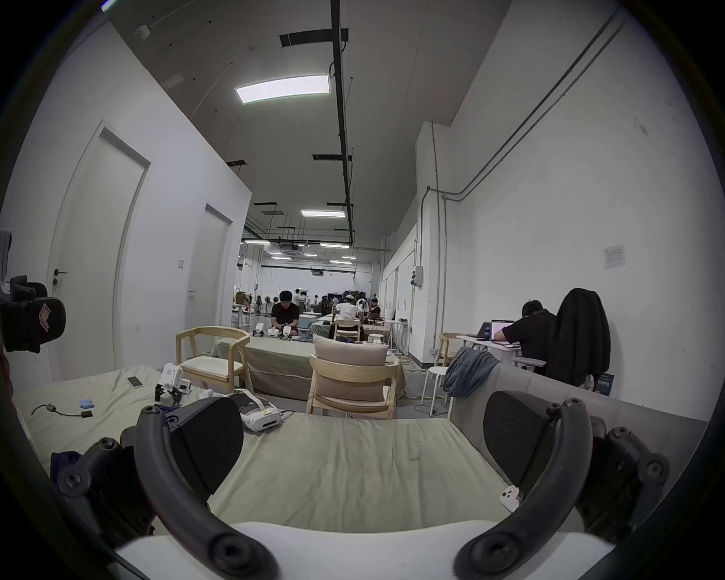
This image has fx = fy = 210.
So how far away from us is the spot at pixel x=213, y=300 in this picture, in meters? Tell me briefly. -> 3.07 m or so.
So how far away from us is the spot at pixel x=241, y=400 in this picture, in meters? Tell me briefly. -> 0.80 m or so.
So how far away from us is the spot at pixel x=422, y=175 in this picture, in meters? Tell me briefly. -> 4.38 m or so.
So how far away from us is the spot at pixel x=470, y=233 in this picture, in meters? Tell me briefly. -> 3.40 m or so.
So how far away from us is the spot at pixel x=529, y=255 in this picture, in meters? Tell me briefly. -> 1.91 m or so.
